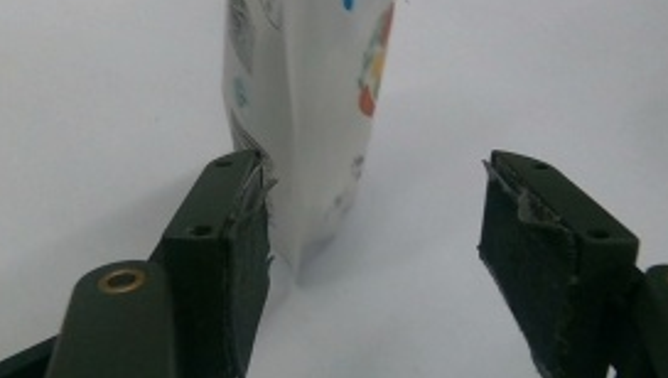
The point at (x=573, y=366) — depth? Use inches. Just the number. 3.2
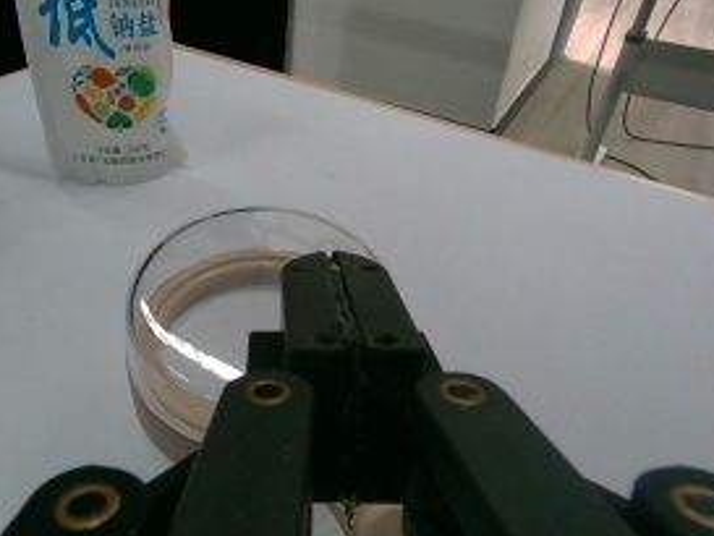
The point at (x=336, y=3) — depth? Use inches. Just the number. 67.4
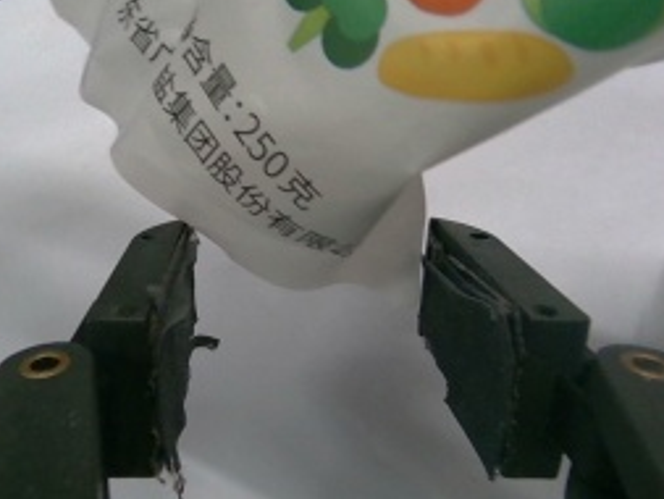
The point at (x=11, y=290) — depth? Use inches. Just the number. 7.2
